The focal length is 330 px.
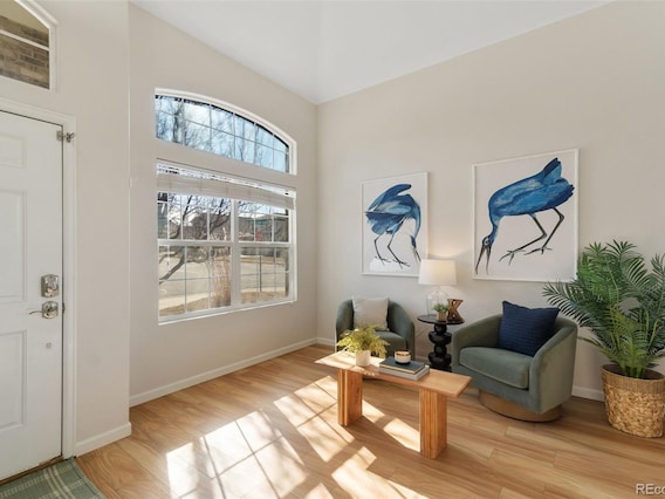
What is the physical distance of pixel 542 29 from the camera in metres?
3.26

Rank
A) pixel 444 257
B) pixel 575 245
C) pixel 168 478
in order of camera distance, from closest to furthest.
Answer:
pixel 168 478, pixel 575 245, pixel 444 257

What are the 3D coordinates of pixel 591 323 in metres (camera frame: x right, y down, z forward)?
(2.17, 0.62, 2.69)

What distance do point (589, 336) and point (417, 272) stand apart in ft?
5.82

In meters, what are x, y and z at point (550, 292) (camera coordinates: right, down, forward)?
(2.01, 0.39, 2.97)

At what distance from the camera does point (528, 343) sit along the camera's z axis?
282 cm

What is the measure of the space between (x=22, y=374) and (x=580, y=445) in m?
3.72

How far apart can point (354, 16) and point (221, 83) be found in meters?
1.61

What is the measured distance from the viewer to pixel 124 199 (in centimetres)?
248

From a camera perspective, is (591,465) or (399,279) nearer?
(591,465)

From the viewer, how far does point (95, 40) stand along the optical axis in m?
2.31

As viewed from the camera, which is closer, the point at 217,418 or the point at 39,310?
the point at 39,310

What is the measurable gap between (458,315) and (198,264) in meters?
2.88

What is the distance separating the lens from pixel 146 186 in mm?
3067

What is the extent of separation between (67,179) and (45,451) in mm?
1760

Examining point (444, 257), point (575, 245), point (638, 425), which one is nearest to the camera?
point (638, 425)

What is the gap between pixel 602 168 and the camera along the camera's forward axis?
9.79 feet

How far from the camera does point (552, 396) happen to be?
2474 millimetres

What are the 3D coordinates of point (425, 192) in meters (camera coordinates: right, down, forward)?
(1.14, -0.69, 3.96)

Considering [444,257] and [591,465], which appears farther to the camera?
[444,257]

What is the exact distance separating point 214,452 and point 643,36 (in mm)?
4829

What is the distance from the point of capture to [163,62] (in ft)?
10.5

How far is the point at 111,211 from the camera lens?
2.40m
